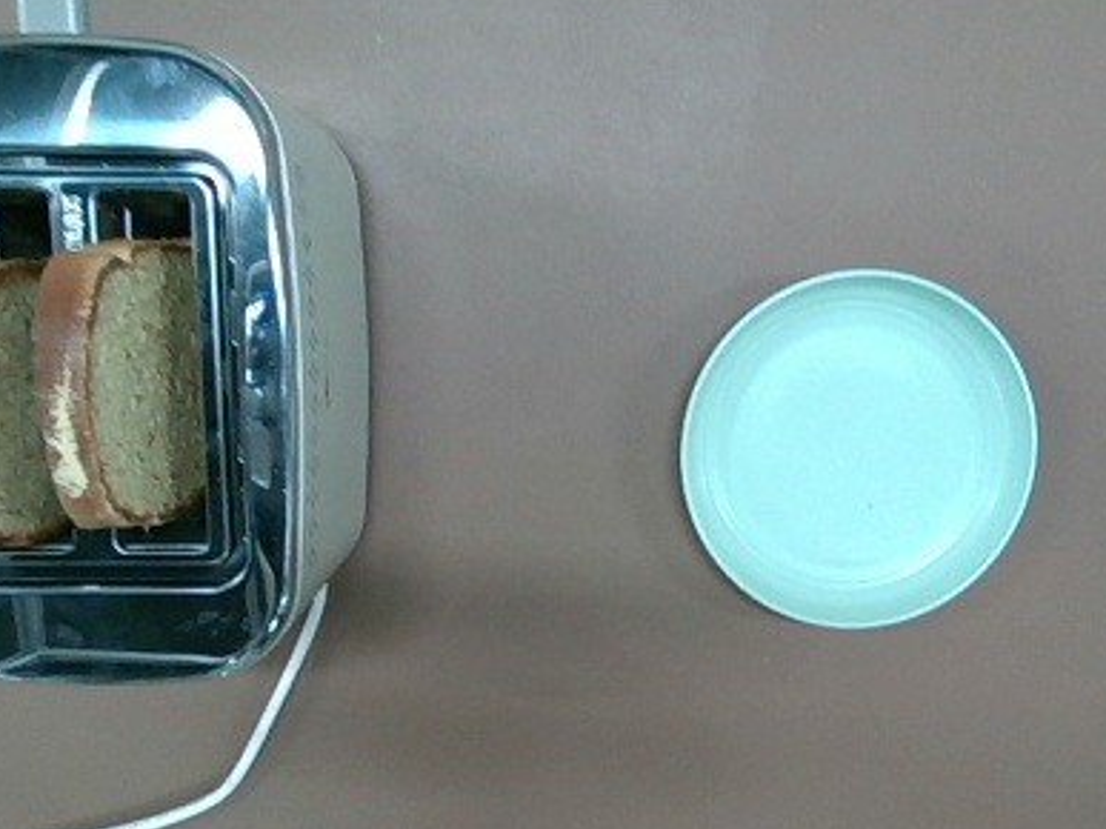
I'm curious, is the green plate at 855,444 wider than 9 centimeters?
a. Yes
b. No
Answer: a. Yes
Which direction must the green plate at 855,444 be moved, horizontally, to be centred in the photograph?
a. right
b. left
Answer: b. left
